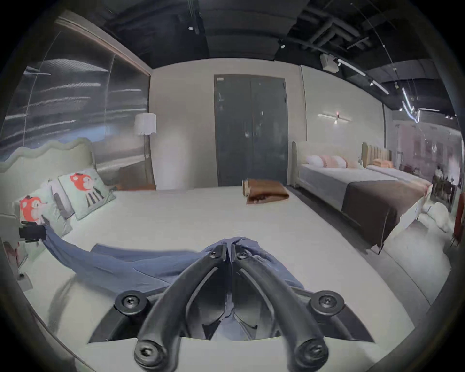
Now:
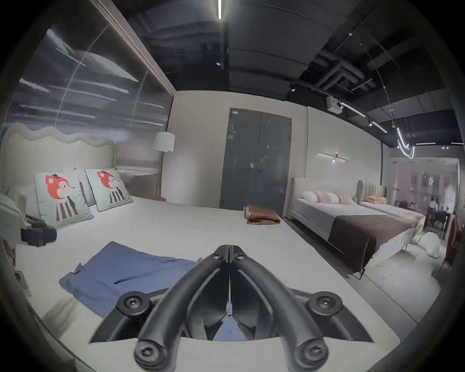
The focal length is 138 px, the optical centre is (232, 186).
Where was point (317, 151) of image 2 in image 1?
[317, 112]
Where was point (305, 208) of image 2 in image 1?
[311, 174]
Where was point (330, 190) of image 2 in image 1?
[335, 154]
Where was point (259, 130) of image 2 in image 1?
[250, 95]
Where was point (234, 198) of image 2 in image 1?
[232, 172]
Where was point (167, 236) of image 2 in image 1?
[141, 241]
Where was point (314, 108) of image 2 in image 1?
[309, 66]
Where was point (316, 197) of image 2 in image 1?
[322, 162]
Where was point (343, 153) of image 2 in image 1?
[344, 114]
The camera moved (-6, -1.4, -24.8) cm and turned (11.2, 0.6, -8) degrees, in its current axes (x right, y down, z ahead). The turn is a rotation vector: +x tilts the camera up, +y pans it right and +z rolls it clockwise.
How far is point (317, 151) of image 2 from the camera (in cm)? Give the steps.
Same point in image 1: (317, 112)
Lens distortion: too large to triangulate
Depth ~ 289.6 cm
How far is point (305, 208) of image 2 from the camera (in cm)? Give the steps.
Same point in image 1: (311, 174)
Lens distortion: too large to triangulate
Depth ~ 226.5 cm
